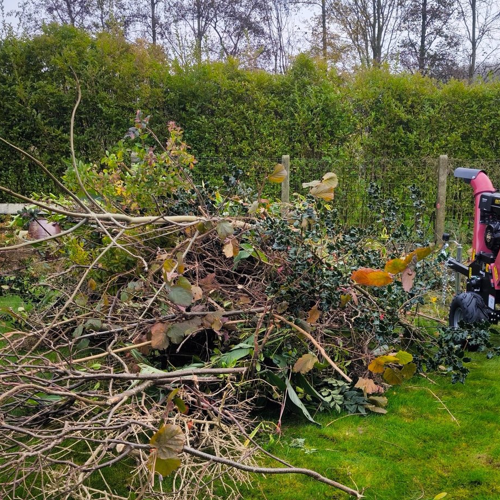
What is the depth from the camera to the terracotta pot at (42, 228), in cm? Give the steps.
Opposite edges: (28, 235), (60, 227)
True span parallel to the image plane ≈ 37.4 cm
Apparent span = √((60 − 28)² + (235 − 227)²) = 33 px
Focal length ≈ 560 px
Distance = focal length × true span / apparent span = 560 × 37.4 / 33 = 634.7 cm
